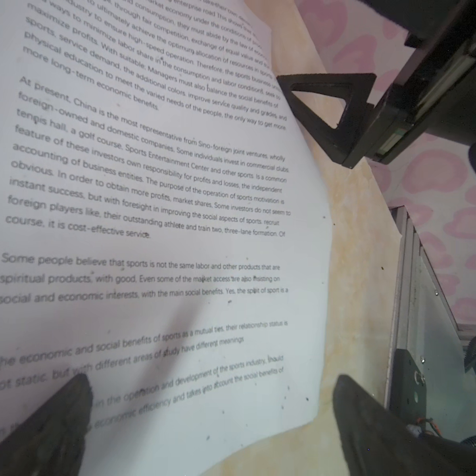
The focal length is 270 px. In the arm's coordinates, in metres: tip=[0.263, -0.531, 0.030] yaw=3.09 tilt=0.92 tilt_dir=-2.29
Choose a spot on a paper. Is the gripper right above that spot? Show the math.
Paper: pixel (87, 215)
Spot straight below the gripper: (160, 373)
Offset right in the image ≈ -0.035 m
Offset up in the image ≈ 0.062 m
Image right, in the arm's axes = (cos(yaw), sin(yaw)) = (cos(3.09), sin(3.09)) = (-0.999, 0.052)
Image up, in the arm's axes = (-sin(yaw), cos(yaw)) = (-0.052, -0.999)
Move = offset right × image right + offset up × image up = -0.035 × (-0.999, 0.052) + 0.062 × (-0.052, -0.999) = (0.032, -0.064) m
Goal = tip + move = (0.263, -0.531) + (0.032, -0.064) = (0.295, -0.595) m
Distance to move = √(0.032² + (-0.064)²) = 0.072 m
Lined up (within 0.02 m)? 0.072 ≥ 0.02, so no
